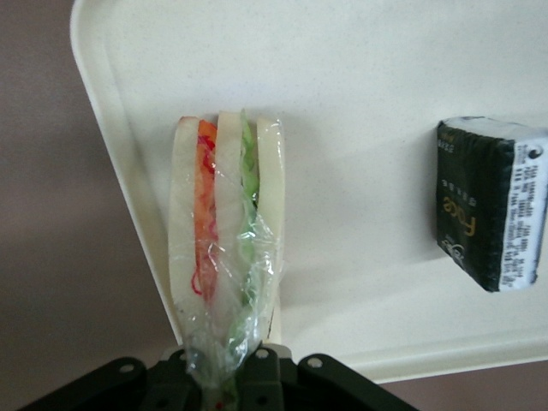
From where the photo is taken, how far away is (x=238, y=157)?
0.140 metres

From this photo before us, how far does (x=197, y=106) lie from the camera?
6.71 inches

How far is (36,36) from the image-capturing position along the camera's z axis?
0.160 meters

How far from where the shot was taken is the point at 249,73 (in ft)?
0.542

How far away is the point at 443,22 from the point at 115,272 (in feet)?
0.750

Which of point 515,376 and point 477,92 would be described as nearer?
point 477,92

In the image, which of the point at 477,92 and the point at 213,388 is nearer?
the point at 213,388

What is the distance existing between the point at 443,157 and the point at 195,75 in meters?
0.132

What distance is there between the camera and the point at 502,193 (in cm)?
13.2

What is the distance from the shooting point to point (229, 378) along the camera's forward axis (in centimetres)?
10.9

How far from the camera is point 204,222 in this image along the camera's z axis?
129 mm

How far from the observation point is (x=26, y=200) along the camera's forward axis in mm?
190

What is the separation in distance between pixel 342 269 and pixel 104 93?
0.165 meters

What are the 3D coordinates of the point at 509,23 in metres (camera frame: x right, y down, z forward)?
(0.112, -0.090, 0.159)

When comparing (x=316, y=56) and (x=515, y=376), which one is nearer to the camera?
(x=316, y=56)

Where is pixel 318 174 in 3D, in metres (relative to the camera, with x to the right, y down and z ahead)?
(0.024, -0.020, 0.185)

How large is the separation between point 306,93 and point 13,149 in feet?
0.528

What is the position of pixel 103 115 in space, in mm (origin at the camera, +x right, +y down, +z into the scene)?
(-87, -48, 167)

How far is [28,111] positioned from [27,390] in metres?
0.203

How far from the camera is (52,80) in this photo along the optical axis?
168 mm

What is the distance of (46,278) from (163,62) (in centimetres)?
15.4

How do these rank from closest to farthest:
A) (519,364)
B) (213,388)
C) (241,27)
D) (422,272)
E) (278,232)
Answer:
(213,388) < (278,232) < (241,27) < (422,272) < (519,364)

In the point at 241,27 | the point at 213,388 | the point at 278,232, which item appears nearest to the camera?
the point at 213,388
